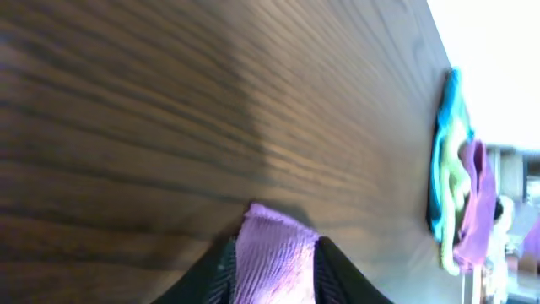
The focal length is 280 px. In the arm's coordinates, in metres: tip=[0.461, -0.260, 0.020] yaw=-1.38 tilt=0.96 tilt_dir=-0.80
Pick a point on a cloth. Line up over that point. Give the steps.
Cloth: at (274, 254)
Going straight down, the gripper lands at: (216, 233)
Gap right in the image ≈ 0.028 m
Gap up in the image ≈ -0.014 m
Image right, in the arm's axes = (cos(yaw), sin(yaw)) = (cos(-1.38), sin(-1.38)) = (0.190, -0.982)
Image up, in the arm's axes = (-sin(yaw), cos(yaw)) = (0.982, 0.190)
Move = gap right * image right + gap up * image up = 0.028 * (0.190, -0.982) + (-0.014) * (0.982, 0.190) = (-0.008, -0.030) m
Goal = tip + move = (0.461, -0.260) + (-0.008, -0.030) = (0.453, -0.290) m
Length of the move = sqrt((-0.008)^2 + (-0.030)^2) = 0.031 m
Lined up before the move (within 0.02 m)? 0.031 >= 0.02, so no
